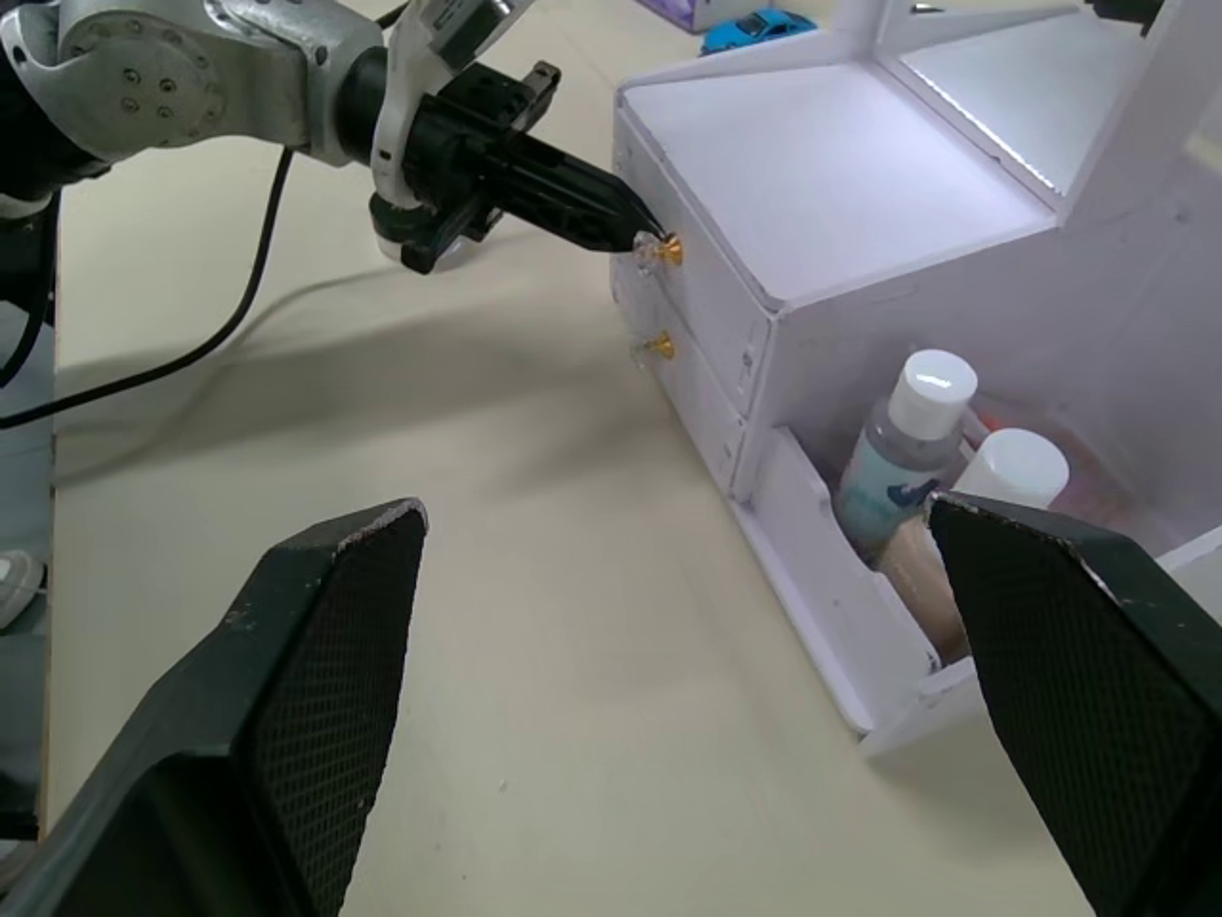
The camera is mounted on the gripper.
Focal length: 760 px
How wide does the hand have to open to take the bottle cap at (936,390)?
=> 2.1 cm
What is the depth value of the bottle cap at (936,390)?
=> 23.2 cm
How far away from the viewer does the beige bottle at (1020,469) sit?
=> 20.9 cm
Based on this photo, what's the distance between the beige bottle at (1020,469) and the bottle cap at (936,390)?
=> 3.6 cm
